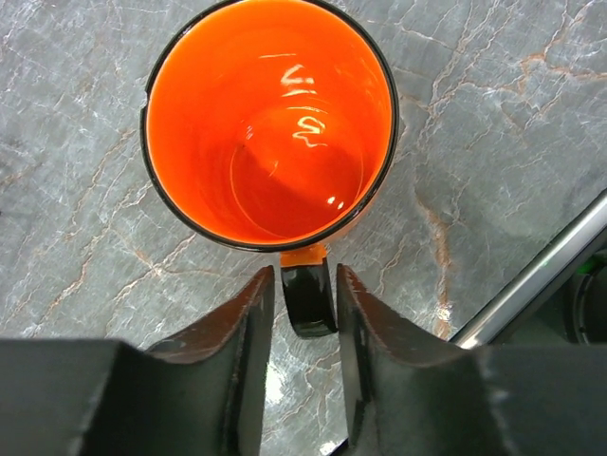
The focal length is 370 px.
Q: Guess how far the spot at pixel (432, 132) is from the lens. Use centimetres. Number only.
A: 20.2
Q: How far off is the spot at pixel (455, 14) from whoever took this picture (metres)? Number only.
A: 0.206
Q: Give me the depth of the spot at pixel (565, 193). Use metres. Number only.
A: 0.192
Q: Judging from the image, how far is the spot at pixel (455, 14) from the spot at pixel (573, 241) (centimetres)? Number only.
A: 13.8
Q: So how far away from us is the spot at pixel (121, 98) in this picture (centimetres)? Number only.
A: 22.1
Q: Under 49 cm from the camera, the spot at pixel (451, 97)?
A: Yes.
